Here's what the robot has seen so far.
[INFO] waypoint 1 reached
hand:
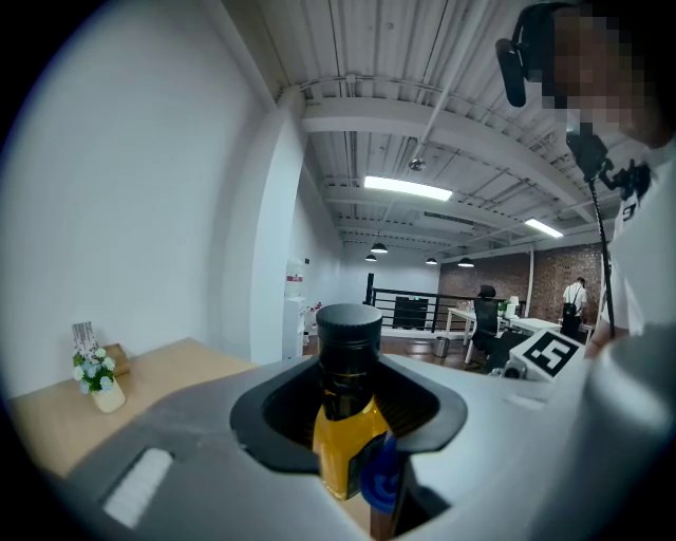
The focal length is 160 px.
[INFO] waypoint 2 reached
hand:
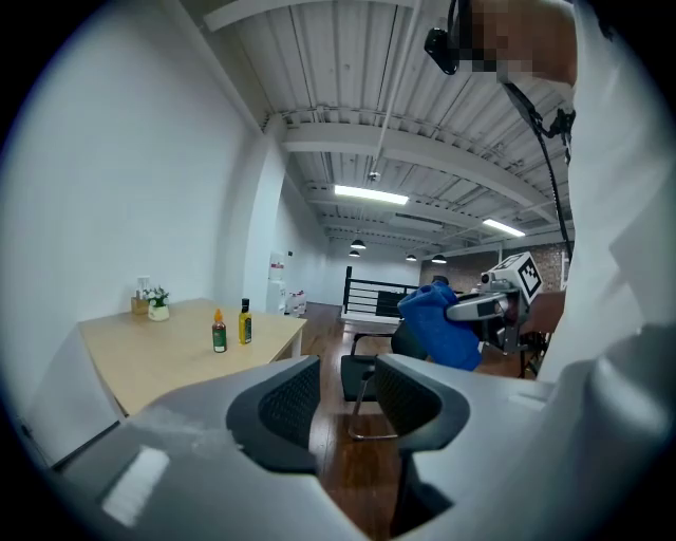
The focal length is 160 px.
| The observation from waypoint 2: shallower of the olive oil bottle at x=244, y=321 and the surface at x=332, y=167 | The olive oil bottle at x=244, y=321. |
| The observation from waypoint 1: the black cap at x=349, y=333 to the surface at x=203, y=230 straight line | 1077 mm. |
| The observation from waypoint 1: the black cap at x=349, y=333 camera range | 78 mm. |
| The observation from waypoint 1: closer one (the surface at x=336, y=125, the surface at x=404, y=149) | The surface at x=336, y=125. |
